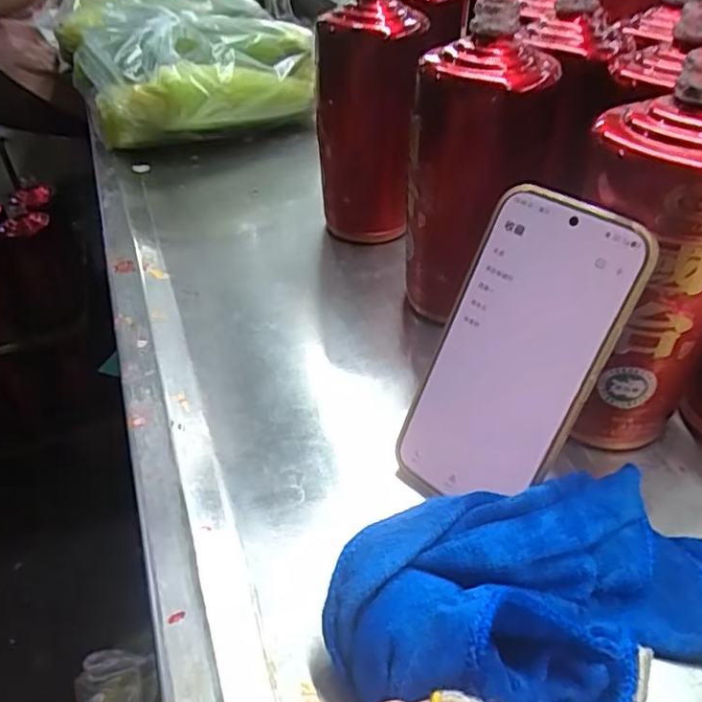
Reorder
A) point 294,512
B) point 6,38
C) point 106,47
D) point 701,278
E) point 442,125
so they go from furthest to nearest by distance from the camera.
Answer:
point 6,38 > point 106,47 > point 442,125 > point 294,512 > point 701,278

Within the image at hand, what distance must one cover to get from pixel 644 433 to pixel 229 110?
510mm

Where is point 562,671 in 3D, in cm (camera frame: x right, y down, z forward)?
(8.1, 12.3, 24.1)

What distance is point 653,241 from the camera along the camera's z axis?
253 mm

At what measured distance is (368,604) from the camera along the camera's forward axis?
0.248 metres

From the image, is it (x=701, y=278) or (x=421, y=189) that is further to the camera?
(x=421, y=189)

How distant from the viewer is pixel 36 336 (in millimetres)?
1002

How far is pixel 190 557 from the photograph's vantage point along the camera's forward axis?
0.298 m

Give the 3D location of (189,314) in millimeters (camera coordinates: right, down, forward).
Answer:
(-118, -27, 457)

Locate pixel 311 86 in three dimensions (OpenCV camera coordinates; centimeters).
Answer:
(-4.2, -28.1, 66.1)

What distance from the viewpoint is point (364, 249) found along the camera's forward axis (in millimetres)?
515

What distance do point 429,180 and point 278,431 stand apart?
186 millimetres

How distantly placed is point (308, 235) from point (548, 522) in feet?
1.265

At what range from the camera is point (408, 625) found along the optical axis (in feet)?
0.784

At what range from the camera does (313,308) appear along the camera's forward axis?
0.461 meters

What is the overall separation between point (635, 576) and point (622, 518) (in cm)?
2.5

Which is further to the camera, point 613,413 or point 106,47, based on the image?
point 106,47

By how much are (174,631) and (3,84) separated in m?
1.239

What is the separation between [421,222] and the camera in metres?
0.423

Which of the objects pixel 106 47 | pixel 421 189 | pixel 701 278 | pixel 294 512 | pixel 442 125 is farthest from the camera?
pixel 106 47

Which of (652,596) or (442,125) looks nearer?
(652,596)

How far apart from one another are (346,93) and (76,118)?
0.830 m

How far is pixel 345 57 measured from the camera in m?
0.489
